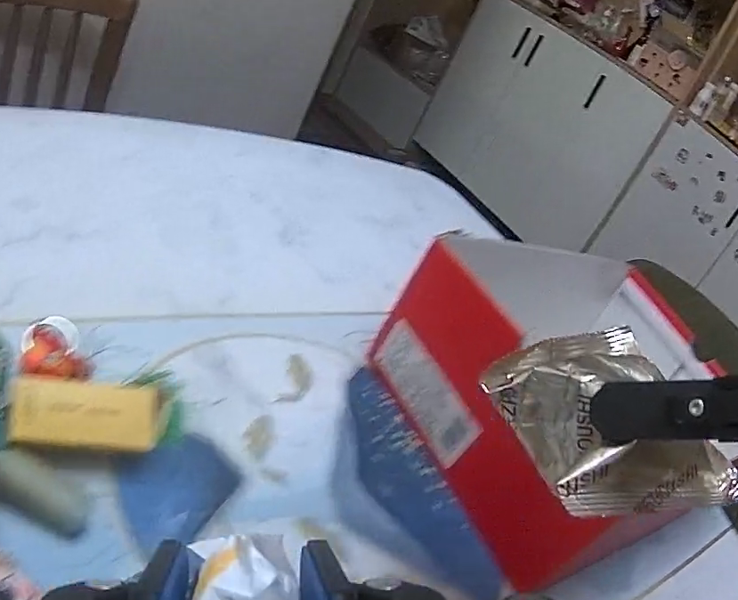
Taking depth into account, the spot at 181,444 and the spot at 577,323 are forty-two centimetres apart.
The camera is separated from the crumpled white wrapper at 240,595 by thirteen centimetres.
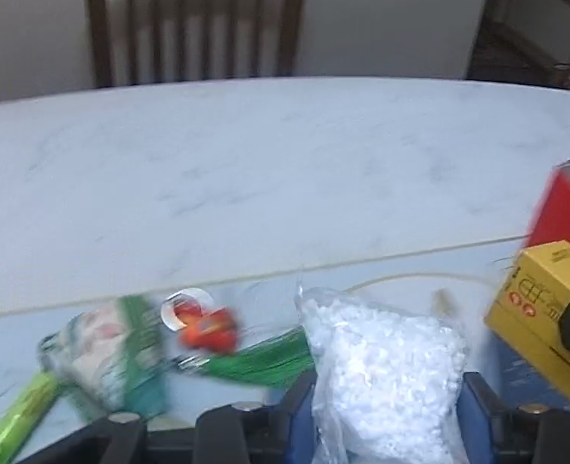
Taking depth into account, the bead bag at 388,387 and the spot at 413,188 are thirty-seven centimetres apart.
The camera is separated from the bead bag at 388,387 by fifteen centimetres.
